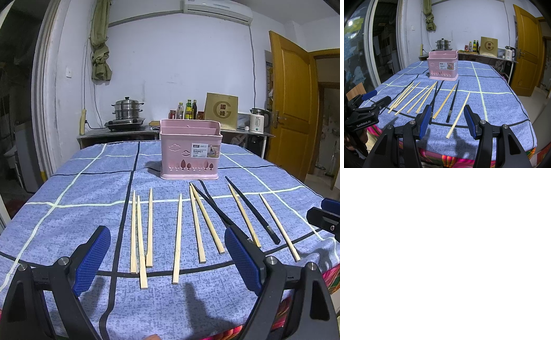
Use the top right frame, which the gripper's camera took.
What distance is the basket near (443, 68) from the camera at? About 37.3 cm.
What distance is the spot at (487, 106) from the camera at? About 22.4 cm.
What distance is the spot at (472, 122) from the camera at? About 7.7 cm.
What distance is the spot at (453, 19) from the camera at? About 127.7 cm.
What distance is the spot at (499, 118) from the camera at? About 17.5 cm.
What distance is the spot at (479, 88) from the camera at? About 31.2 cm.
